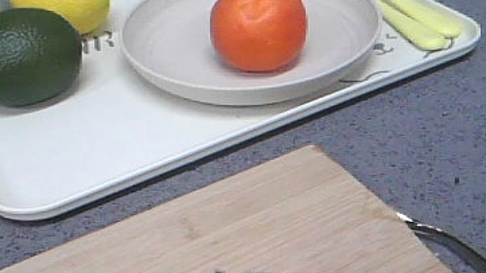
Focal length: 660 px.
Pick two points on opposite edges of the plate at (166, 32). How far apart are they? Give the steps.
Actual size ≈ 19.1 cm
Edge pixels: (121, 37), (377, 37)
Size in the image = 377 - 121 = 256 px
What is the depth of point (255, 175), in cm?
37.8
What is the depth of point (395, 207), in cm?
37.2
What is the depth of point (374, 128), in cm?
43.3
